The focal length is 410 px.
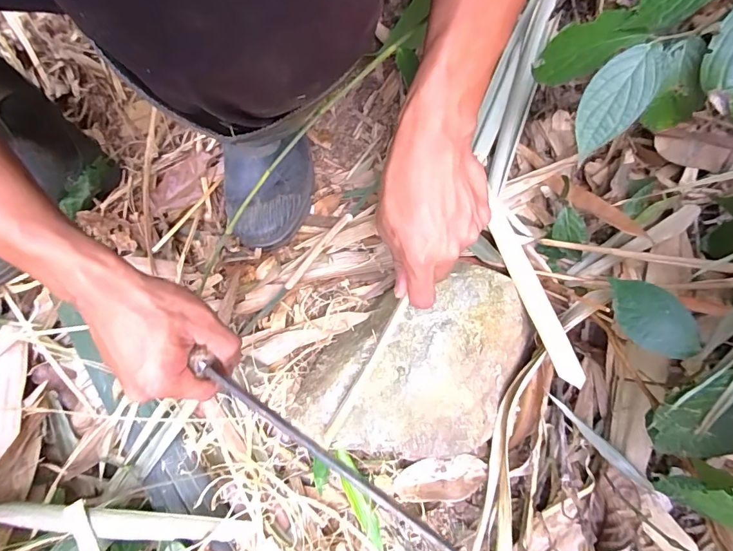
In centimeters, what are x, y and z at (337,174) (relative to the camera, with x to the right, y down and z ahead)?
(-3.7, -12.7, 52.1)

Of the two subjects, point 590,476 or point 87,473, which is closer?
point 590,476

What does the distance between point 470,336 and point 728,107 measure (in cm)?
23.7

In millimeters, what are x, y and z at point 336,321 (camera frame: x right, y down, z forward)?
(-32, 49, 441)

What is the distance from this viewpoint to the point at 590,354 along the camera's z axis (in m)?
0.409

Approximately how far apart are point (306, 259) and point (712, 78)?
1.215ft

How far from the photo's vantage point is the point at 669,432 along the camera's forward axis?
0.277 meters

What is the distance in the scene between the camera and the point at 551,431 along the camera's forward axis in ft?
1.319

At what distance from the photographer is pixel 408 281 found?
32.5 centimetres

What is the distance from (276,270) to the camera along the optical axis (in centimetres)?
48.0

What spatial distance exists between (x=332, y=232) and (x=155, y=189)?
0.236 metres

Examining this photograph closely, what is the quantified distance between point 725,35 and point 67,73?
0.724m

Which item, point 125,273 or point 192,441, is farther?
point 192,441

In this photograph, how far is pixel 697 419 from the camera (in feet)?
0.874

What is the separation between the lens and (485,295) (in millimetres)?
369

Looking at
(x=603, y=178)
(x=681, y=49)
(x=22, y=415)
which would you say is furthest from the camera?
(x=22, y=415)

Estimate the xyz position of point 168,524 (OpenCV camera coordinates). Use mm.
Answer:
(-190, 239, 397)

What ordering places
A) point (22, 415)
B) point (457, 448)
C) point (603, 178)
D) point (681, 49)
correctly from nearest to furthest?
point (681, 49), point (457, 448), point (603, 178), point (22, 415)

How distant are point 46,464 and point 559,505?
1.777 feet

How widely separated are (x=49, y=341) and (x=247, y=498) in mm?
310

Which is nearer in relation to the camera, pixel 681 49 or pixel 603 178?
pixel 681 49

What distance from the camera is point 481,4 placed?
27.6cm

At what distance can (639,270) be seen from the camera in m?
0.395
